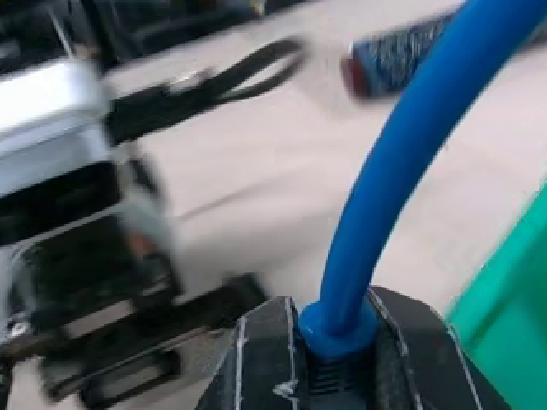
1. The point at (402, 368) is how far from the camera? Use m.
The point at (402, 368) lies at roughly 0.073 metres from the camera.
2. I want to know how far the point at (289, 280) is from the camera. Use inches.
From where the picture was taken, the point at (289, 280) is about 11.1 inches away.
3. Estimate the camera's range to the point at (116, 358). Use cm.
The point at (116, 358) has a depth from the camera of 18.9 centimetres.
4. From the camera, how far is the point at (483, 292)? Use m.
Seen from the camera, the point at (483, 292) lies at a depth of 0.165 metres.
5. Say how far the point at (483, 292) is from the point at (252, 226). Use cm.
Between the point at (483, 292) and the point at (252, 226), the distance is 18.1 centimetres.
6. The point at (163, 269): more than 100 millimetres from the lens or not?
yes
